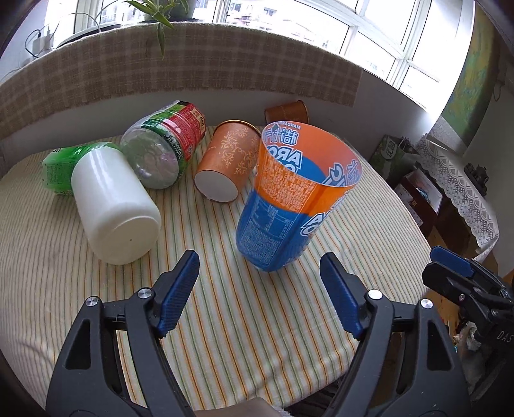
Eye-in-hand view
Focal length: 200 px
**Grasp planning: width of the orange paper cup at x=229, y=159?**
approx. 5.5 centimeters

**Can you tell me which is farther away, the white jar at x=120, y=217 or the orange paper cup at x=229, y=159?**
the orange paper cup

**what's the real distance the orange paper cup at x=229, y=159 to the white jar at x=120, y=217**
approx. 12.0 centimeters

